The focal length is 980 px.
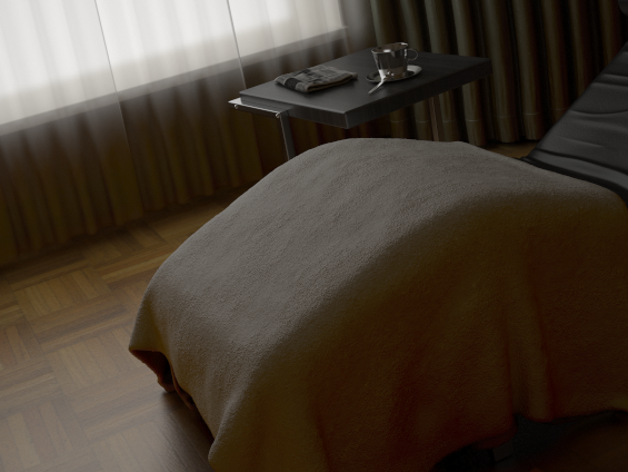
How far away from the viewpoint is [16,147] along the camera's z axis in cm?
316

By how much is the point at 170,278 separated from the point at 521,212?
29.0 inches

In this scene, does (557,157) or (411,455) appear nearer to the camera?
(411,455)

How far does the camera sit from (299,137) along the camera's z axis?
3.65 meters

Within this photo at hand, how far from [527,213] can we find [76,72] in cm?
190

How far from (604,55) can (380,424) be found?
6.89ft

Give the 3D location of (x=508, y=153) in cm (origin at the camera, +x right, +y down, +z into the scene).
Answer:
(68, -29, 348)

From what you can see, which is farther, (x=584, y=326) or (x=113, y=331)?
(x=113, y=331)

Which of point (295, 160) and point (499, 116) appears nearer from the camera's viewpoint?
point (295, 160)

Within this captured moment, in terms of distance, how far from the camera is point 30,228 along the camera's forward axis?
3259 mm

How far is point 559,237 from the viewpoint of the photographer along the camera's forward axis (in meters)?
1.83

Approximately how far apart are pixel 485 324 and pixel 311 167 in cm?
55

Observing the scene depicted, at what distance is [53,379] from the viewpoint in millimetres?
2506

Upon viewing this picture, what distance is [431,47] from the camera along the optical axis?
3.50 m

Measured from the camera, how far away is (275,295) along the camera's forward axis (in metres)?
1.78

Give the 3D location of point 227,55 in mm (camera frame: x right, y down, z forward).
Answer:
(-304, -634, 3401)

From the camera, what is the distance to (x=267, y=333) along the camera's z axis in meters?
1.70

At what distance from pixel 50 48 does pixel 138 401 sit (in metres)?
1.33

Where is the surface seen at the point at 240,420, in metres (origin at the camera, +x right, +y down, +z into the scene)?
(-0.12, 0.31, 1.66)

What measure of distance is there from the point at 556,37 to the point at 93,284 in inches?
68.9

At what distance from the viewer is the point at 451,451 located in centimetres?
186

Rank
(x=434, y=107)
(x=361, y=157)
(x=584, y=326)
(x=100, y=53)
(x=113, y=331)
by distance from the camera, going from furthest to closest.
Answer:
(x=100, y=53), (x=434, y=107), (x=113, y=331), (x=361, y=157), (x=584, y=326)

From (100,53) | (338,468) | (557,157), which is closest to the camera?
(338,468)
